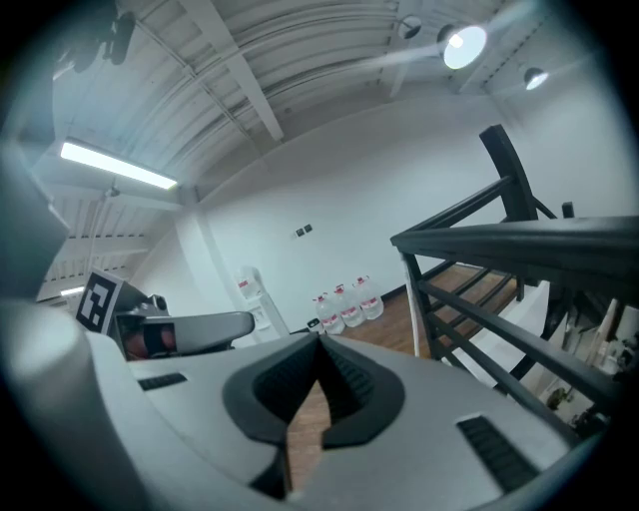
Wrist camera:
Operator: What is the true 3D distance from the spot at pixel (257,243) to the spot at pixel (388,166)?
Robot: roughly 2.12 m
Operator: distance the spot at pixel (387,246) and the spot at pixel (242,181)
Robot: roughly 2.25 m
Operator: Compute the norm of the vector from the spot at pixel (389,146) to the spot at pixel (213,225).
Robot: roughly 2.87 m
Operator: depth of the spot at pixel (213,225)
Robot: roughly 2.03 m
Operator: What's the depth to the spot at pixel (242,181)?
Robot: roughly 1.93 m
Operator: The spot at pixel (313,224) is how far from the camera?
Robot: roughly 1.94 m
